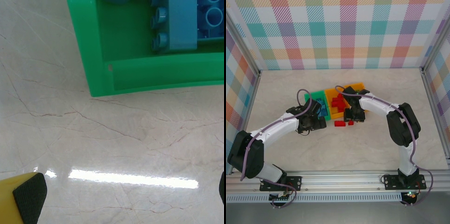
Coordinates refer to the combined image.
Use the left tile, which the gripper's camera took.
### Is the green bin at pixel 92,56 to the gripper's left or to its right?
Left.

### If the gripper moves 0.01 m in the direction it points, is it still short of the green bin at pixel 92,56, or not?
Yes.

